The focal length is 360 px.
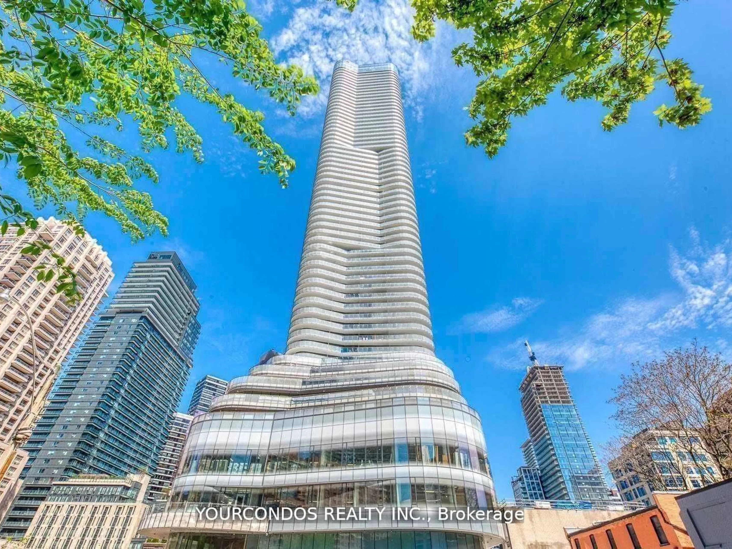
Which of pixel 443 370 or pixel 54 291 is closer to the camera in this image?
pixel 443 370

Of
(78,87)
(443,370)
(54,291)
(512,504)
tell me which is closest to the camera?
(78,87)

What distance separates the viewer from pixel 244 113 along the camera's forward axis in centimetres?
666

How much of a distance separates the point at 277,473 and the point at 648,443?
33549 mm

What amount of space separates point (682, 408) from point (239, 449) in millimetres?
40009

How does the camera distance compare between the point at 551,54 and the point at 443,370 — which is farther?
the point at 443,370

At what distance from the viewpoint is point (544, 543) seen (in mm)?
38028

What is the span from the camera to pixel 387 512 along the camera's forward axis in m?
31.6

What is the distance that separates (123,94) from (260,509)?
39.5 meters

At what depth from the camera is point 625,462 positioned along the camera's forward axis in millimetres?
28706

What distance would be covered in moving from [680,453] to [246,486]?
3882 cm

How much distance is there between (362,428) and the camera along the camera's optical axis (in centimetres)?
3872

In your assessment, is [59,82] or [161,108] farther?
[161,108]

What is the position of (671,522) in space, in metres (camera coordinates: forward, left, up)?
(25.39, -21.28, -17.32)

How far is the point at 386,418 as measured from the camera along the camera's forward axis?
38339mm

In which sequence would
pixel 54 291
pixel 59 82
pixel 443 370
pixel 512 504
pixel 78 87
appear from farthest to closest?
pixel 54 291, pixel 443 370, pixel 512 504, pixel 78 87, pixel 59 82

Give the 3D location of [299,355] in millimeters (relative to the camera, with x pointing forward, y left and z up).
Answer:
(68731, 12843, -15796)

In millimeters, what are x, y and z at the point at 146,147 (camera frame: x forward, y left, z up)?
(7567, 4709, 2695)

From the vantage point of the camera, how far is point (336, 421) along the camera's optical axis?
4026 cm

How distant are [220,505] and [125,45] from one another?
138ft

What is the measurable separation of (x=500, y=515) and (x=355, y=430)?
16021 mm

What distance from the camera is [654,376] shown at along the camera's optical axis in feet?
75.7

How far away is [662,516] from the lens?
26093mm
